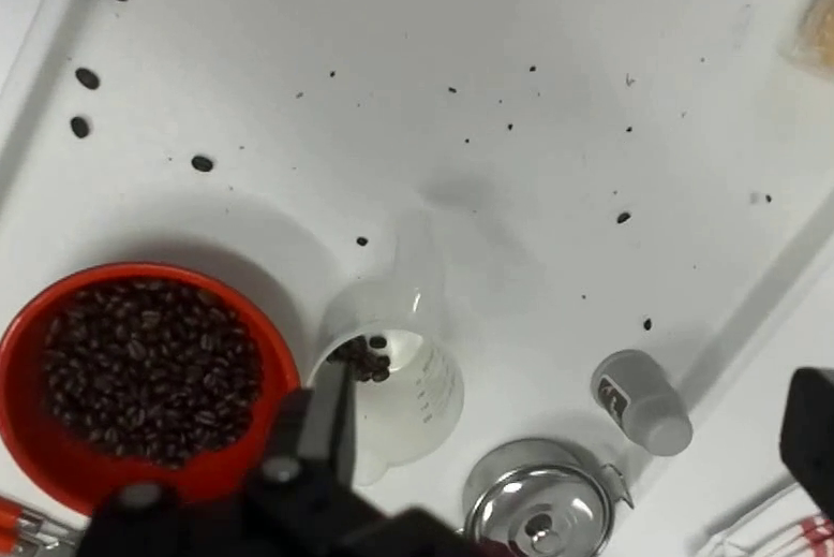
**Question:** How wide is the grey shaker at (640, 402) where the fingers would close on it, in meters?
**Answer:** 0.041

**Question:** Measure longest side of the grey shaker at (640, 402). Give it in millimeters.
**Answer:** 75

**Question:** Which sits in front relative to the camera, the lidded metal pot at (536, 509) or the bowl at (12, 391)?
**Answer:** bowl

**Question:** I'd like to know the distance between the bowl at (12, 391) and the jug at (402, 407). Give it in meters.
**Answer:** 0.222

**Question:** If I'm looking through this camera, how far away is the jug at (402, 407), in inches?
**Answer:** 19.6

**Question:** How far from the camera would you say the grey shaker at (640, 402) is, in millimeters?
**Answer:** 451

